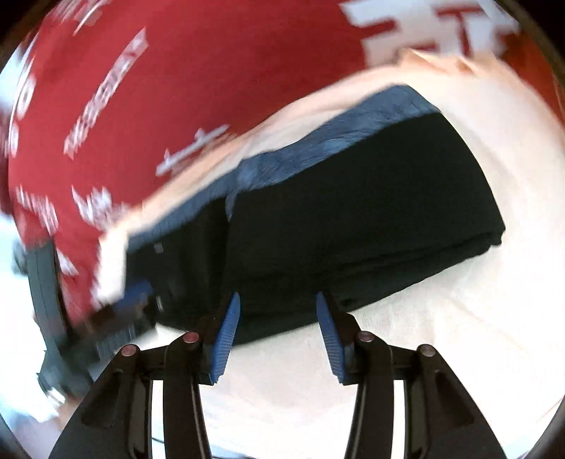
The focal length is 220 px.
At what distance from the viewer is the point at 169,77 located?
0.196 meters

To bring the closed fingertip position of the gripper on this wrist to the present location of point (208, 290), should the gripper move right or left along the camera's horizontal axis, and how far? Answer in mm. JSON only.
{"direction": "left", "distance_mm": 83}

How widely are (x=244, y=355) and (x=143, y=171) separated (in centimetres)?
33.8

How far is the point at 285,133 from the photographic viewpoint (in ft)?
0.841

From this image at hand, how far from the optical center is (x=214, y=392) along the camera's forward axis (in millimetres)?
215

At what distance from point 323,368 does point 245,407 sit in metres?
0.114

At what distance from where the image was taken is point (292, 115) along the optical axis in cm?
24.9

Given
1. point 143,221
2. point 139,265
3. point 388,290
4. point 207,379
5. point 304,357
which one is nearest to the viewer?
point 207,379

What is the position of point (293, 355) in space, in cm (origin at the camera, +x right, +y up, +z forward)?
(1.5, -10.6, 18.0)

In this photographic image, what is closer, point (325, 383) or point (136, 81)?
point (325, 383)

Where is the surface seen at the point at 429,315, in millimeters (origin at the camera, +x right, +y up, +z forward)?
(115, -56, 127)

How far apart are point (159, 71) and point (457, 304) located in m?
0.400

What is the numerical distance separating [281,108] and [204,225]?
187mm

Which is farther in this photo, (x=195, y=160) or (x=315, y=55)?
(x=195, y=160)

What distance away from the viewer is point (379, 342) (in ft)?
0.229

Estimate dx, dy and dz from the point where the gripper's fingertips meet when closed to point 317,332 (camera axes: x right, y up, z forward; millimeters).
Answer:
(34, -44, 45)

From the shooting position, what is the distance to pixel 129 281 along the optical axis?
36.1cm

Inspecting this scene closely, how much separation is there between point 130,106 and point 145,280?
0.301 metres

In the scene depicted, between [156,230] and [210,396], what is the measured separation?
297 millimetres

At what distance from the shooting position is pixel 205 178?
0.349 metres

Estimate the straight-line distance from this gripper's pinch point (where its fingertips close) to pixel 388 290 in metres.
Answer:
0.079

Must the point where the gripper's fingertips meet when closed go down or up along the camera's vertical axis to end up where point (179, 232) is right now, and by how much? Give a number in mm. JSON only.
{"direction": "up", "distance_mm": 48}

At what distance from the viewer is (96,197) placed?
0.373m

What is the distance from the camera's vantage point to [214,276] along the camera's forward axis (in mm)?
249

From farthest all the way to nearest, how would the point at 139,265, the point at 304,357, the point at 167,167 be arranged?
the point at 139,265
the point at 167,167
the point at 304,357

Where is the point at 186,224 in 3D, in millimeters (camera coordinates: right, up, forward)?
(-135, 23, 306)

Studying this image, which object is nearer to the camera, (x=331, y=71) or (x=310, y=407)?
(x=310, y=407)
